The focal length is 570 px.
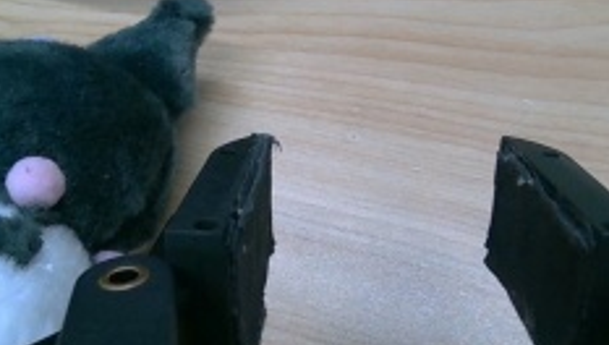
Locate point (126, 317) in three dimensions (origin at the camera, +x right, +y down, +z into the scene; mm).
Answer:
(-19, 16, 63)

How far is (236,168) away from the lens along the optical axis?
91mm

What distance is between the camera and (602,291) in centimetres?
7.1

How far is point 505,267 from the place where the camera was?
96mm

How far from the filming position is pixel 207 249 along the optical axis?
0.241ft

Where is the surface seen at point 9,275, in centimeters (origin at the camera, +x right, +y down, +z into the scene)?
(-5.0, 1.7, 9.9)

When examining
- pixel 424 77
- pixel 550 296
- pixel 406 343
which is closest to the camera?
pixel 550 296

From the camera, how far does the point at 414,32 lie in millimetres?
192

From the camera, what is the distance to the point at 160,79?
151 mm

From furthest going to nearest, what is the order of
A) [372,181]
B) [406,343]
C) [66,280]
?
[372,181]
[406,343]
[66,280]

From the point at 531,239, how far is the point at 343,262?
65 mm

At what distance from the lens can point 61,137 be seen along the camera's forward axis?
0.398ft

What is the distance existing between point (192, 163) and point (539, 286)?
109 millimetres

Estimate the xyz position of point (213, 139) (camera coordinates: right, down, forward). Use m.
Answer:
(-0.027, -0.010, 0.171)

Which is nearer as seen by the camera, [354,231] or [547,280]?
[547,280]

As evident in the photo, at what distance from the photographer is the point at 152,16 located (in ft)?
0.53

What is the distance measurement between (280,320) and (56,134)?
0.07 m

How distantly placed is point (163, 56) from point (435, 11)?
9.9cm

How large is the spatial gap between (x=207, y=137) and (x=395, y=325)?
0.08m

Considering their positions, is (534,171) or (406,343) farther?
(406,343)

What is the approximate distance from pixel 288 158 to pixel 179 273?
0.306ft

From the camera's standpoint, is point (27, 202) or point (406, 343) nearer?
point (27, 202)

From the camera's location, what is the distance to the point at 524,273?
0.09 metres
